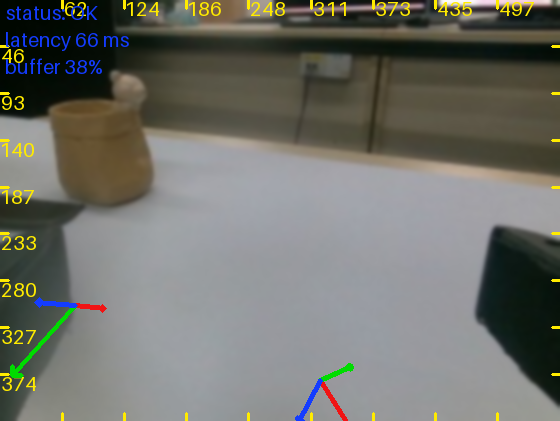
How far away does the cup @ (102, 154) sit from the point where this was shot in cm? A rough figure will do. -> About 33 cm from the camera.
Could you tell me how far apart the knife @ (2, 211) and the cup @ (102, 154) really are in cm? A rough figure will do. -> About 9 cm apart.
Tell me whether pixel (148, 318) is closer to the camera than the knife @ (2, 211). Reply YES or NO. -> YES.
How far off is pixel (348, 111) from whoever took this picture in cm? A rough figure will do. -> Approximately 153 cm.
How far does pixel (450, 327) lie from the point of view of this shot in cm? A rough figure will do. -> About 23 cm from the camera.
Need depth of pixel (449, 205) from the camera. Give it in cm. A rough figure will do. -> About 37 cm from the camera.
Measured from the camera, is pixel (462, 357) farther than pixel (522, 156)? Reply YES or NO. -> NO.
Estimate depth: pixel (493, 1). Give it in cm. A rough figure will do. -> It's 153 cm away.
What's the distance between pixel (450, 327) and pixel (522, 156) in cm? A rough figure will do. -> approx 139 cm
